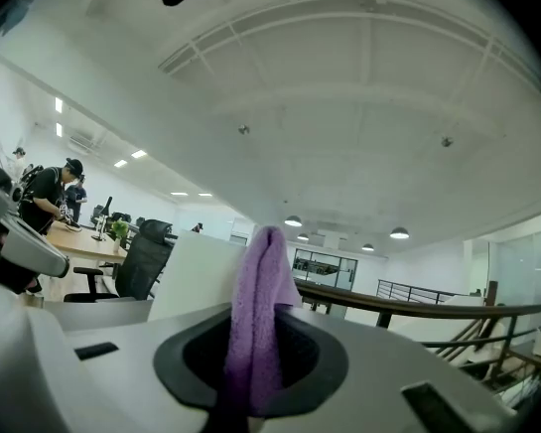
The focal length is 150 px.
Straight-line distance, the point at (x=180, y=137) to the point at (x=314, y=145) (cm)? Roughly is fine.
257 centimeters or so.
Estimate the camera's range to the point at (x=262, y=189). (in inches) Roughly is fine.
Roughly 182 inches.
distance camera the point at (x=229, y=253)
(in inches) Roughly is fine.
The point at (x=229, y=253) sits about 5 inches away.
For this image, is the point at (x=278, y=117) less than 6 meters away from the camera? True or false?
true
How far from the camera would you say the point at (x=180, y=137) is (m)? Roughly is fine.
Roughly 2.19 meters.
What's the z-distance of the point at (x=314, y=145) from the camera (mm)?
Roughly 2960 millimeters.
